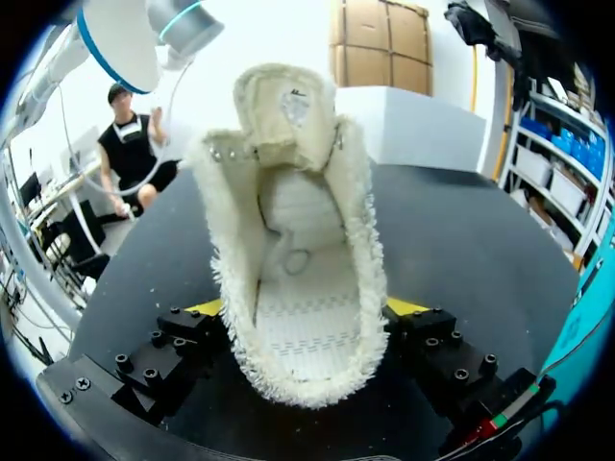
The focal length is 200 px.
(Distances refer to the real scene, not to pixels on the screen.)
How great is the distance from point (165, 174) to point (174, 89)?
70.2cm

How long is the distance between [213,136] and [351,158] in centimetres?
8.1

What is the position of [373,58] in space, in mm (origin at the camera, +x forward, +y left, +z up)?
(981, -445, 1166)

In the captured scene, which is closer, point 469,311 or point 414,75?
point 469,311

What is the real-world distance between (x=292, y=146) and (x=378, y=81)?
141.0 cm

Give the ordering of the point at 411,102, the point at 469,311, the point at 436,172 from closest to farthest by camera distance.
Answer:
the point at 469,311
the point at 411,102
the point at 436,172

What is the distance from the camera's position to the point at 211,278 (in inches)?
5.43

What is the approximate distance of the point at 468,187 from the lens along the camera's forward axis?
277 millimetres

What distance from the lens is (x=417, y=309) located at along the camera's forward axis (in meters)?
0.082

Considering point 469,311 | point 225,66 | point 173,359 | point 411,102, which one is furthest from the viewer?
point 225,66

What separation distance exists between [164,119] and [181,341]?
1787 millimetres

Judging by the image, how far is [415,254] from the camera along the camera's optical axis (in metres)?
0.154

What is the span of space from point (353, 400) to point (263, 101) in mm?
196

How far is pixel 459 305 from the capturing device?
0.108 m

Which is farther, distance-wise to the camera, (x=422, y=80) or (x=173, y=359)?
(x=422, y=80)

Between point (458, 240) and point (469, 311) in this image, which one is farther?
point (458, 240)

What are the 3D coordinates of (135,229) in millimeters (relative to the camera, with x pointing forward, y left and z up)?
(191, 220, -1)

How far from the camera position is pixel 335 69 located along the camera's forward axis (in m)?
1.048

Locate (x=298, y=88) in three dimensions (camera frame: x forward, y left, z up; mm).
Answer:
(120, 7, 98)

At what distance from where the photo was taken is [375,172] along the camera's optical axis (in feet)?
0.990

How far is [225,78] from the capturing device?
1.061 meters

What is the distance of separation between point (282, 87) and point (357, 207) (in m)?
0.105

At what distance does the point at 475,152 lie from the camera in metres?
0.331
